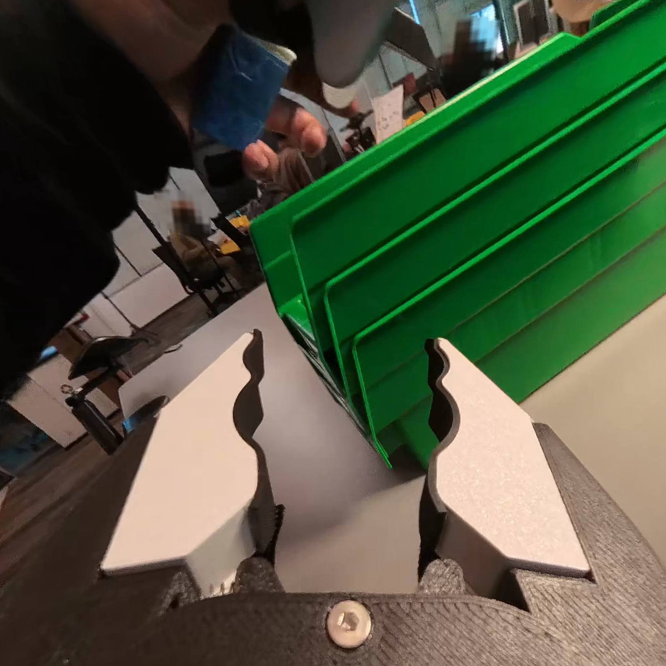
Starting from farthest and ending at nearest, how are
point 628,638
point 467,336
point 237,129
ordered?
point 237,129, point 467,336, point 628,638

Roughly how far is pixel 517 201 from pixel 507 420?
0.11m

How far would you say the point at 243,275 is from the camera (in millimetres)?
4513

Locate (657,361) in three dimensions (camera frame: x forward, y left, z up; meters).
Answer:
(0.191, -0.177, -0.016)

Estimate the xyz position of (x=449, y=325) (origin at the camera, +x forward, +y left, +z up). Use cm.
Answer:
(16.8, -5.4, 0.2)

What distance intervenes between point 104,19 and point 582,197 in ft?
0.72

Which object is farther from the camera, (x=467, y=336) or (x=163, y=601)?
(x=467, y=336)

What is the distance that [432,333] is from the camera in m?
0.17

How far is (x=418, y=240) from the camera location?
15.0 centimetres

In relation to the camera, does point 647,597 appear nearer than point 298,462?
Yes

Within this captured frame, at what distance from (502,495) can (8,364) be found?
28.5 centimetres

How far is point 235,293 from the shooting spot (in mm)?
4809

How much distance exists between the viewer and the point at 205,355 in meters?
0.62

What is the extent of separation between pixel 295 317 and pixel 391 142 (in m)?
0.12

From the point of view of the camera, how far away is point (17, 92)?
18.1cm

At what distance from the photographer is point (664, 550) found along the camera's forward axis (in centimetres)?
12.2

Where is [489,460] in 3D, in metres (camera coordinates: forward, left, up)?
(0.077, -0.035, -0.029)

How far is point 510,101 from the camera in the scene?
149mm

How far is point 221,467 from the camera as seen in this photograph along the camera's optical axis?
76 millimetres

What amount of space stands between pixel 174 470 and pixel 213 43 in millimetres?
198

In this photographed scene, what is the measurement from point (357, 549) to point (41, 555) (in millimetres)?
159

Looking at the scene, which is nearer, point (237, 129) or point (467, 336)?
point (467, 336)

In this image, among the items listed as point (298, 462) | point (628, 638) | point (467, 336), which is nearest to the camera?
point (628, 638)
